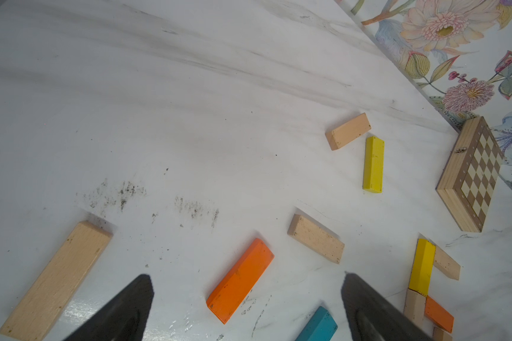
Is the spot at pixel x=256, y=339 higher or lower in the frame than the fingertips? lower
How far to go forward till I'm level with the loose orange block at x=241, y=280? 9.1 cm
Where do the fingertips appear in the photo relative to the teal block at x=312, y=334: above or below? above
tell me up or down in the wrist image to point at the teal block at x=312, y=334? down
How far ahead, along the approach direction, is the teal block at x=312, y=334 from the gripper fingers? 7.9 cm
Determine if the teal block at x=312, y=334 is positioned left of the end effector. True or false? false
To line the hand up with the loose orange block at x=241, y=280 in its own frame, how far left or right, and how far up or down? 0.8 cm left, 11.9 cm down
